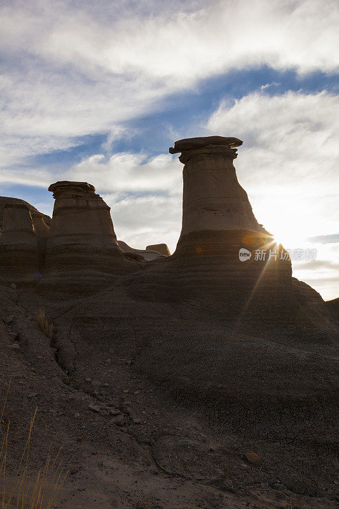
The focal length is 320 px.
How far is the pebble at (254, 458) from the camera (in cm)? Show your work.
Edge pixels: (245, 457), (261, 458)
Physical span ≈ 29.2 cm
Span in pixels = √((261 - 245)² + (458 - 457)²) = 16 px
Depth = focal length · physical span / span in pixels = 320 · 29.2 / 16 = 584.0 cm
